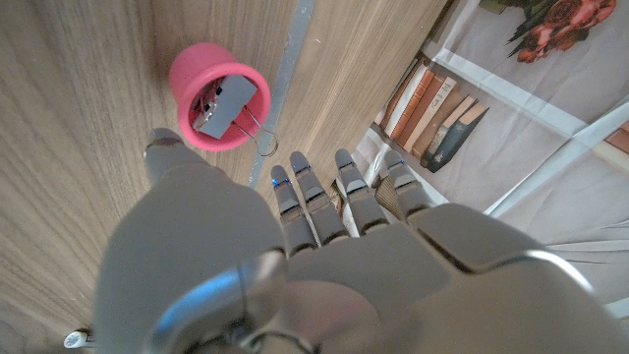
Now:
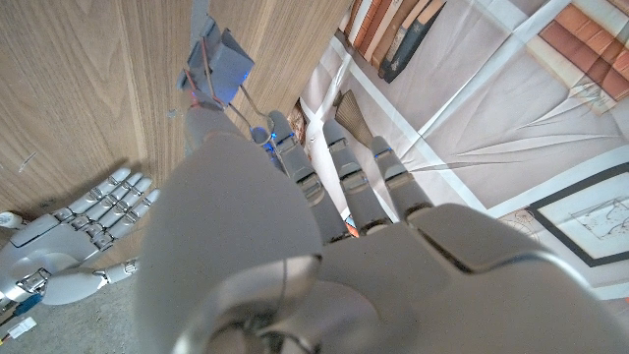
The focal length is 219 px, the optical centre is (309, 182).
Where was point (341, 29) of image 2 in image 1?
[377, 123]
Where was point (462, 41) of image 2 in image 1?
[513, 141]
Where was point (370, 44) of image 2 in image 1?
[409, 138]
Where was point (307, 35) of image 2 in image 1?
[347, 134]
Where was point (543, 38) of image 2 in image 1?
[611, 144]
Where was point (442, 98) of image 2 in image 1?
[498, 191]
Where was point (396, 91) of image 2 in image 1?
[443, 181]
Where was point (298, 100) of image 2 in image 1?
[334, 181]
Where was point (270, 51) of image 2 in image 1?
[315, 153]
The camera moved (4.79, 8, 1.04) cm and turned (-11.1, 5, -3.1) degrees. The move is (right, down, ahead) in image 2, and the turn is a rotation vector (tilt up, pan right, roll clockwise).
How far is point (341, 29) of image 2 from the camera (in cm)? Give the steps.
Match in image 1: (377, 123)
Lens distortion: small, but non-square pixels can throw off triangulation
Depth by eye ≈ 42.5 cm
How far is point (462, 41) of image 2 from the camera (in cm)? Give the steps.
Match in image 1: (513, 141)
Lens distortion: small, but non-square pixels can throw off triangulation
Depth by eye ≈ 29.6 cm
